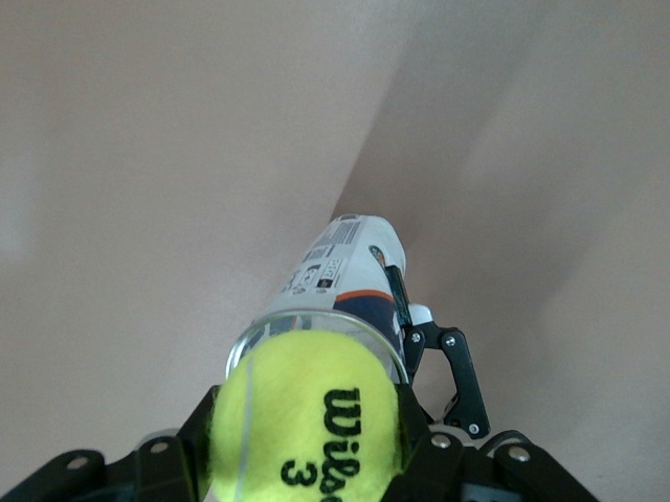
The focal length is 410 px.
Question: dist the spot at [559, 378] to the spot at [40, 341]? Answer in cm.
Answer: 53.3

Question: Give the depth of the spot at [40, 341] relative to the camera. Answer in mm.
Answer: 425

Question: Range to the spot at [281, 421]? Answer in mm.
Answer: 119

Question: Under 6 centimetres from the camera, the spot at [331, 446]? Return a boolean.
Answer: False

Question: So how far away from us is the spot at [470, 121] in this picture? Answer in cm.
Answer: 31.2

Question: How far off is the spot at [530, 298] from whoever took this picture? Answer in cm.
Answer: 36.2

